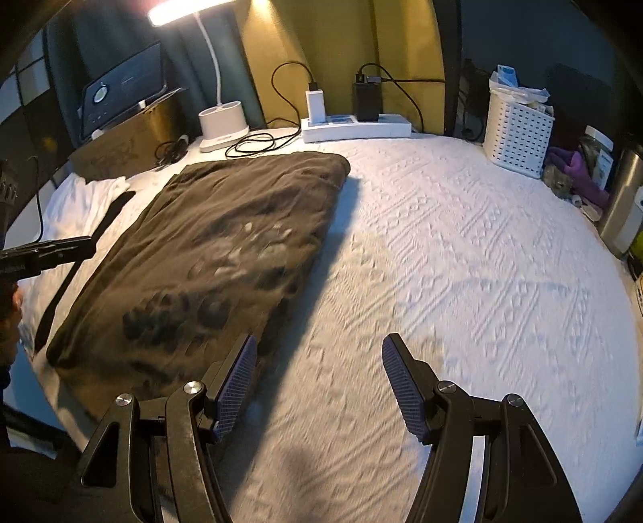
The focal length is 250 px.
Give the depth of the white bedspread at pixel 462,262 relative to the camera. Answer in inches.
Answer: 7 in
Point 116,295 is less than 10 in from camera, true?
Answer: yep
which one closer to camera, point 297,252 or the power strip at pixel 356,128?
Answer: point 297,252
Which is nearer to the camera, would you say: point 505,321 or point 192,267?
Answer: point 505,321
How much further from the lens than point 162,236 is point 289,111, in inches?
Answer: 7 in
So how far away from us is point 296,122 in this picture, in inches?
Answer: 17 in
